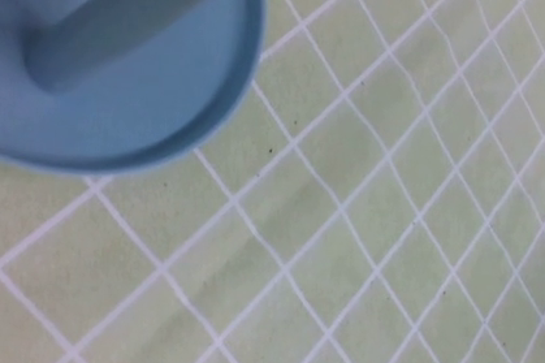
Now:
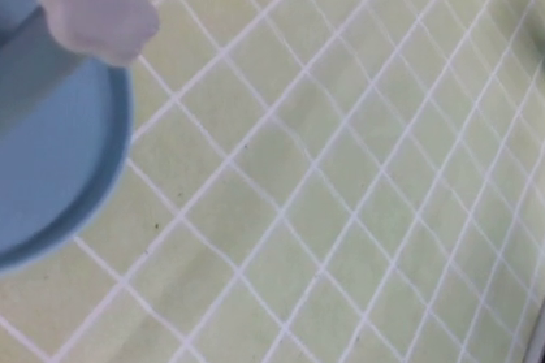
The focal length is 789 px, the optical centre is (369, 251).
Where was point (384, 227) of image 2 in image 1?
[484, 184]
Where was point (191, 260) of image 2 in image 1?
[298, 189]
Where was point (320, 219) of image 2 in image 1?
[424, 167]
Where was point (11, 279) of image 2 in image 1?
[132, 181]
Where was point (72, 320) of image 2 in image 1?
[183, 230]
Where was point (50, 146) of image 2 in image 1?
[181, 55]
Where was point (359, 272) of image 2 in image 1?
[454, 226]
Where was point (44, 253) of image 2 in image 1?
[166, 160]
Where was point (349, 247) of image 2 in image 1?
[447, 200]
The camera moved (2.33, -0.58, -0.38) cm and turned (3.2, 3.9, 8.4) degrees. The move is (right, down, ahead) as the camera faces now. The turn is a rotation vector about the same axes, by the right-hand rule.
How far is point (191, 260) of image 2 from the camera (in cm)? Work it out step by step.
Match in image 1: (298, 189)
Lens distortion: small
With the camera's turn undone = (298, 189) rotated by (-3.2, -3.9, -8.4) degrees = (239, 248)
Disparity in x = 239 - 191 = 48 px
Pixels from centre = 239 - 369 = -130 px
Depth = (focal length * move right - pixels from centre * move ahead) / disparity = (789 * 2.33 - (-130) * (-0.38)) / 48 = (1838.37 - 49.4) / 48 = 1788.97 / 48 = 37.3 cm
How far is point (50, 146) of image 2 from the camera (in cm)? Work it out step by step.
Match in image 1: (181, 55)
Lens distortion: small
With the camera's turn undone = (181, 55) rotated by (-3.2, -3.9, -8.4) degrees = (102, 131)
Disparity in x = 102 - 50 = 52 px
Pixels from centre = 102 - 369 = -267 px
Depth = (focal length * move right - pixels from centre * move ahead) / disparity = (789 * 2.33 - (-267) * (-0.38)) / 52 = (1838.37 - 101.46) / 52 = 1736.91 / 52 = 33.4 cm
